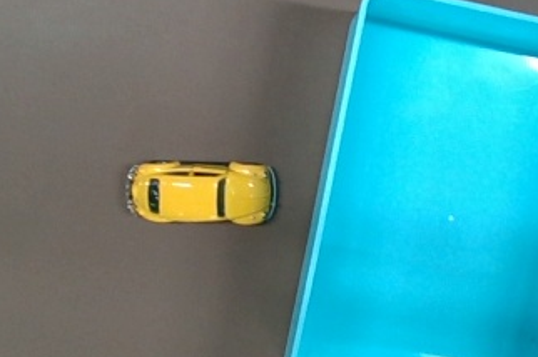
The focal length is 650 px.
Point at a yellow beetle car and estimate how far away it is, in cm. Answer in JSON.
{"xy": [166, 192], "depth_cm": 47.3}
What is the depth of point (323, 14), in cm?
50.1
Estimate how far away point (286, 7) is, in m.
0.498
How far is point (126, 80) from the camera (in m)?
0.495
